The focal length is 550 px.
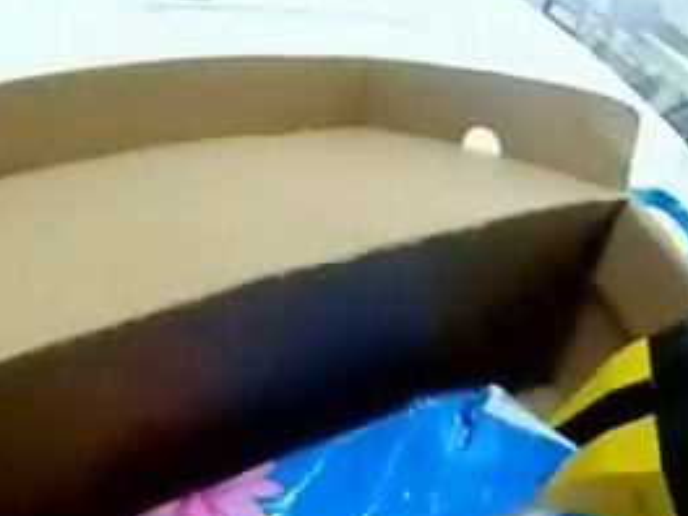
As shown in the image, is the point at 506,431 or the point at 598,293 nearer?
the point at 506,431

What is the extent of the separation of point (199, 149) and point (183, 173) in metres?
0.044

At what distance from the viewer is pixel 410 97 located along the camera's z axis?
0.278 metres

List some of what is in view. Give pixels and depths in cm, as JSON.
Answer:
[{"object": "soft blue-and-white tissue pack", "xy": [410, 506], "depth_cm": 12.8}]

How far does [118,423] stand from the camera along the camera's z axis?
9.7 centimetres

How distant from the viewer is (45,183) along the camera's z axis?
0.167 metres

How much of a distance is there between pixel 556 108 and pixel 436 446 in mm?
157

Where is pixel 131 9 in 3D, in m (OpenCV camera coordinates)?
(-0.144, -0.195, 0.364)

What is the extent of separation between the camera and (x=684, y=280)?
0.178 meters

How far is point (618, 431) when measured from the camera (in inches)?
5.41

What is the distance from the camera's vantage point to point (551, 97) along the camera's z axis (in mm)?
225

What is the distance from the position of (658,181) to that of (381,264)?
523mm

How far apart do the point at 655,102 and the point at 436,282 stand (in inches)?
99.42

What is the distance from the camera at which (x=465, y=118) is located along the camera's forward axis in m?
0.257

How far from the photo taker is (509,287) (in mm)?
175

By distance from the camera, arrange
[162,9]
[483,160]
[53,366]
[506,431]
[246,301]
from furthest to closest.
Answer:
[162,9]
[483,160]
[506,431]
[246,301]
[53,366]

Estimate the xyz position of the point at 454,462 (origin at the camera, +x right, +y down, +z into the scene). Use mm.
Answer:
(33, 55, 144)

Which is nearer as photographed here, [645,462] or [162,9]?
[645,462]
